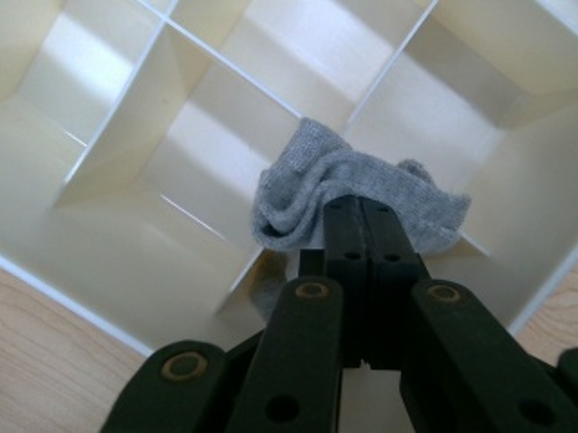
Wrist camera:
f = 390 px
Compare the depth of the spot at (335,38) and the small grey knitted cloth at (347,188). Which is farther? Answer in a sentence.

The spot at (335,38) is the more distant one.

is the spot at (40,264) further away than 2.5in from cam
Return a boolean.

true

